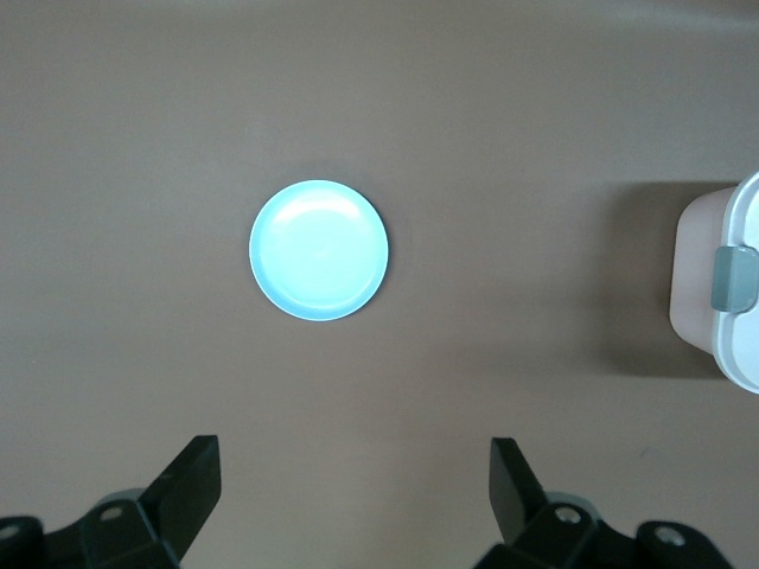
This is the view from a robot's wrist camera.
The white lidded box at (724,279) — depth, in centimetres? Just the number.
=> 45.1
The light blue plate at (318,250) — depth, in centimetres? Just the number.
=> 61.9
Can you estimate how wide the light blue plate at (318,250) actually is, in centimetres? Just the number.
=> 18.8
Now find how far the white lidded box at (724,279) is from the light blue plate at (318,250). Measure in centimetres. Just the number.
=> 45.8
